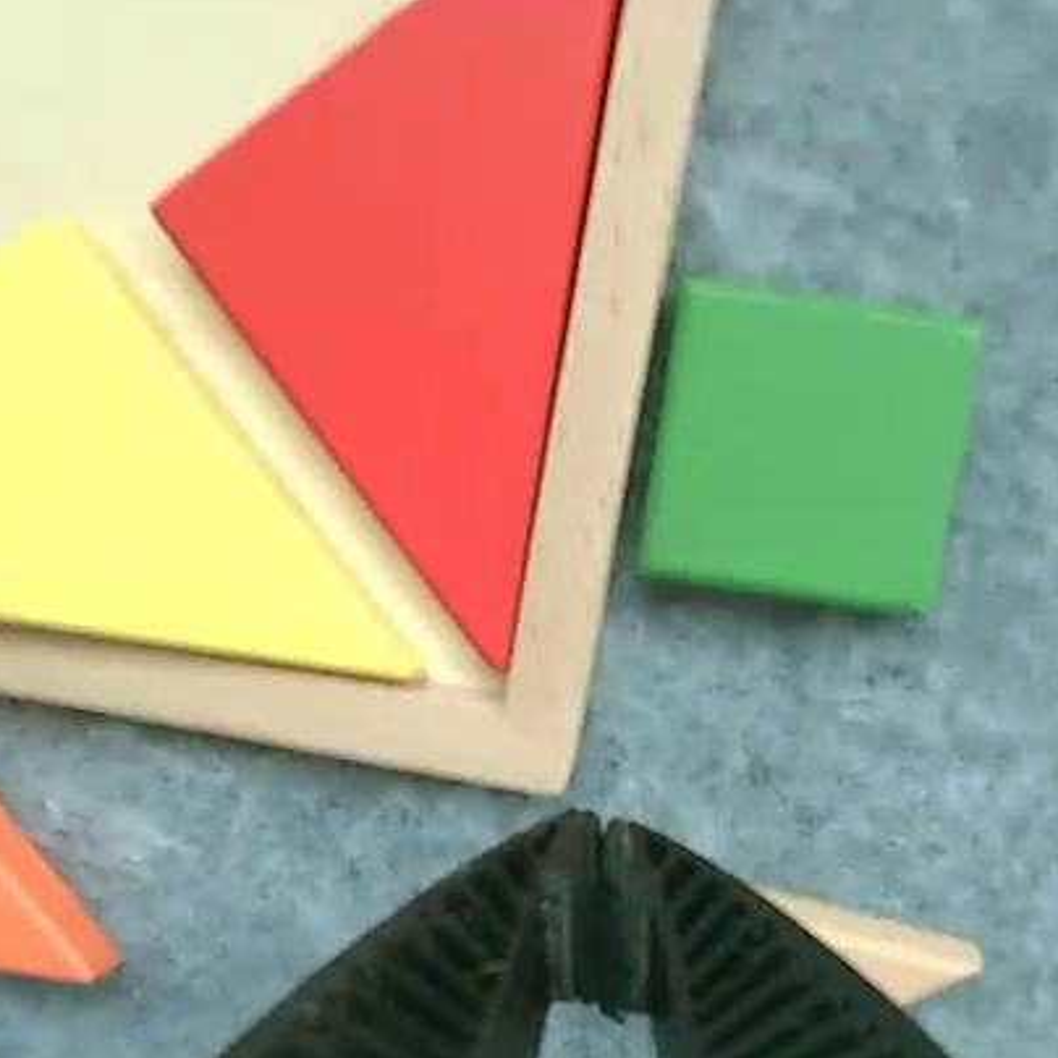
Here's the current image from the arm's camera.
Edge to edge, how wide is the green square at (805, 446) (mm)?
approximately 35mm

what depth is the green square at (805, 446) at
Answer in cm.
approximately 13.6cm

